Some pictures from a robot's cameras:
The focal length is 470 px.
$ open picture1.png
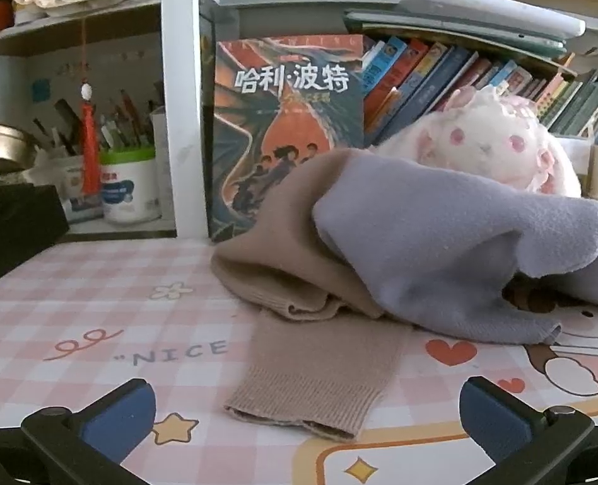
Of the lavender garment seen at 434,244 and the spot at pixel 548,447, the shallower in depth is the spot at pixel 548,447.
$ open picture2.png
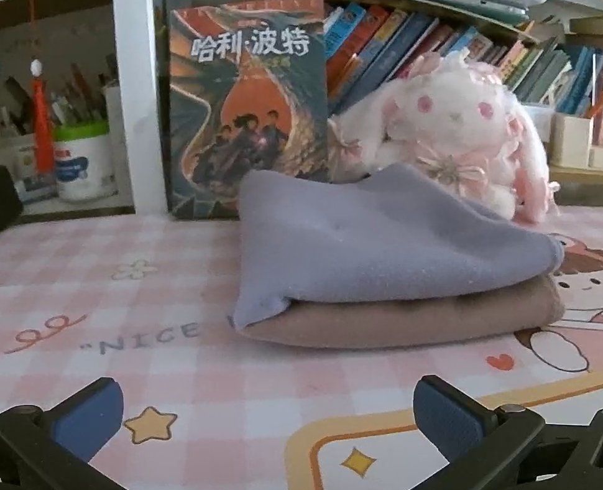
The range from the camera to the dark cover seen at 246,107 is 45 cm.
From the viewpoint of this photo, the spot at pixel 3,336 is 26 cm away.
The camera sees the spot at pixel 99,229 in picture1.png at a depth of 60 cm.
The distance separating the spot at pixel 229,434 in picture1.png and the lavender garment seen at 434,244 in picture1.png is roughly 15 cm.
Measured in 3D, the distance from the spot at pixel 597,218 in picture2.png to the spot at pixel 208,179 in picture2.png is 46 cm.
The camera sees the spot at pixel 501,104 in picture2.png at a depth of 43 cm.
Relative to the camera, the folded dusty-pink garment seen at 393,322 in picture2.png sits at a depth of 25 cm.
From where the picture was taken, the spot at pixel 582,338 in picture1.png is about 29 cm away.
